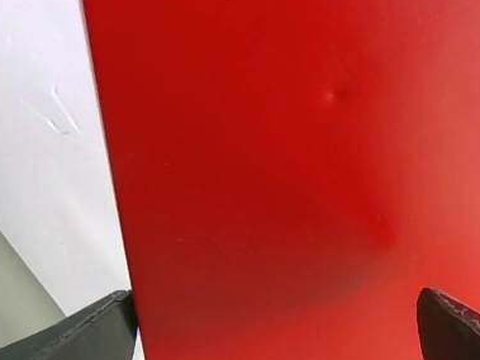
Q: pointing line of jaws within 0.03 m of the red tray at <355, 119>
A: No
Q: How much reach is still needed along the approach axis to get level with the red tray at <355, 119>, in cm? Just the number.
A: 1.5
